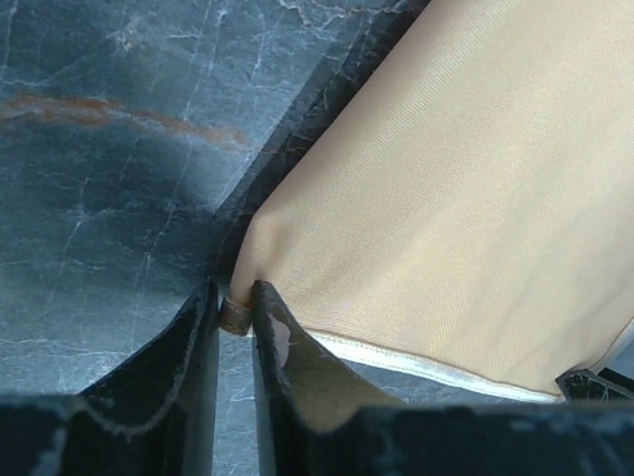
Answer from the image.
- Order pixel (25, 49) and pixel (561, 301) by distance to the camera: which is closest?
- pixel (25, 49)
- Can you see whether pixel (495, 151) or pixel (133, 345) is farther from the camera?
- pixel (495, 151)
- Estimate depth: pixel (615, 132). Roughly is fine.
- ~0.21 metres
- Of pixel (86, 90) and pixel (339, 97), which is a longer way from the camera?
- pixel (339, 97)
